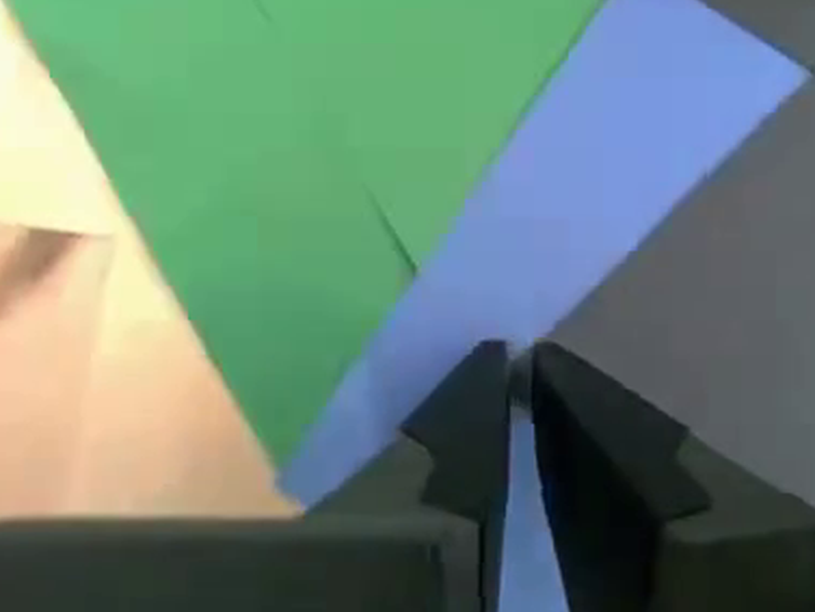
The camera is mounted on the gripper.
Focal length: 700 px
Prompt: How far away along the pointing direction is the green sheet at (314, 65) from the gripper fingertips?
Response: approx. 3.0 cm

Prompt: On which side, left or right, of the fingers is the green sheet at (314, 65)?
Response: left

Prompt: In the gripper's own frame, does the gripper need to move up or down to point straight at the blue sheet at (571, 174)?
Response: up

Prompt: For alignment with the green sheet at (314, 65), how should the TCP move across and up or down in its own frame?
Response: 3.7 cm to the left; 4.5 cm up

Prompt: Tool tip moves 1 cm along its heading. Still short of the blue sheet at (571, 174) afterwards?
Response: yes

